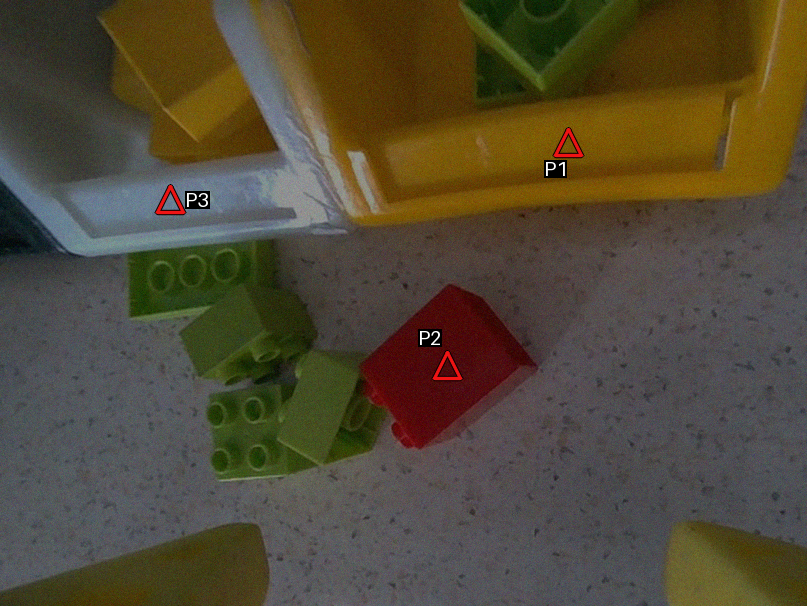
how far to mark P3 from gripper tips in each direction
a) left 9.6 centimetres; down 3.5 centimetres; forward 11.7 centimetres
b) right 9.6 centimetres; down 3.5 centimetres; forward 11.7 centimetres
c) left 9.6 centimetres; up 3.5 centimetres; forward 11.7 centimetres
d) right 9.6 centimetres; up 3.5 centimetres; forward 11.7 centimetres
c

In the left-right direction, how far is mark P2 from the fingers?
Left 0.4 centimetres.

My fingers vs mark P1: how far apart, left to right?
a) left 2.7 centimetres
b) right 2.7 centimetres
b

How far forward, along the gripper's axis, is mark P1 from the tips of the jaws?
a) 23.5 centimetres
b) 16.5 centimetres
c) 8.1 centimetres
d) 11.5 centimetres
c

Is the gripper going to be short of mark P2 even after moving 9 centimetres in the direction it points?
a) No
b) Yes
a

